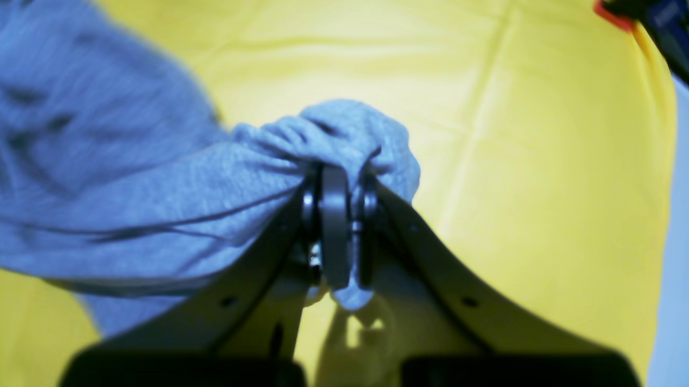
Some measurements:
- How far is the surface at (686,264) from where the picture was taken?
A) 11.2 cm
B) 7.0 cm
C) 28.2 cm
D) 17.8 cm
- C
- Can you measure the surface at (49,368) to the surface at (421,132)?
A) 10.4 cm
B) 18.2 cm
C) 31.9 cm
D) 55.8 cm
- C
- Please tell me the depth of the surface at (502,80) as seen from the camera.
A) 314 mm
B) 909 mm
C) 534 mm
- A
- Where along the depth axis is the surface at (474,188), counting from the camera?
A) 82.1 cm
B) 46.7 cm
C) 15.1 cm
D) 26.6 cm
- D
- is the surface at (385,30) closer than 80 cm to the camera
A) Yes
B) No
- A
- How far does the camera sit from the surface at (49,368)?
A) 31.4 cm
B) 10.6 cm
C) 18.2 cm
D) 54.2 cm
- C
